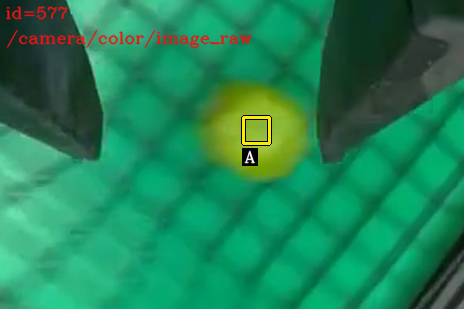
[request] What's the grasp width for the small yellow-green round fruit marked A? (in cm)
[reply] About 4.8 centimetres
